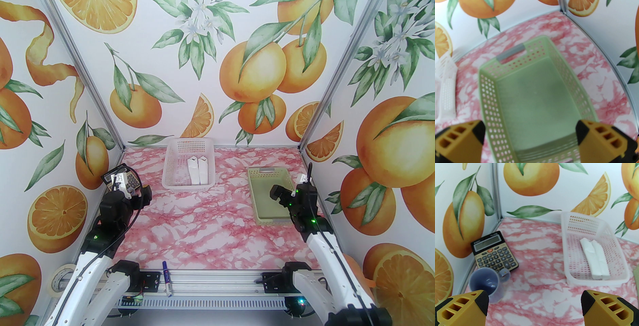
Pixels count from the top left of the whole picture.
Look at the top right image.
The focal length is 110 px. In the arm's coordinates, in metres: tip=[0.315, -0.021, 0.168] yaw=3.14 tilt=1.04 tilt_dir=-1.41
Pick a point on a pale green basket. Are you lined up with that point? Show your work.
Pale green basket: pixel (489, 102)
Where the gripper would land, going straight down: (550, 131)
Offset right in the image ~ -0.144 m
Offset up in the image ~ 0.070 m
Image right, in the arm's axes = (cos(yaw), sin(yaw)) = (cos(3.14), sin(3.14)) = (-1.000, 0.002)
Image up, in the arm's axes = (-sin(yaw), cos(yaw)) = (-0.002, -1.000)
Move = offset right * image right + offset up * image up = -0.144 * (-1.000, 0.002) + 0.070 * (-0.002, -1.000) = (0.144, -0.070) m
Goal = tip + move = (0.315, -0.021) + (0.144, -0.070) = (0.459, -0.091) m
Length of the move = sqrt(0.144**2 + (-0.070)**2) = 0.160 m
Lined up (within 0.02 m)? 0.160 >= 0.02, so no
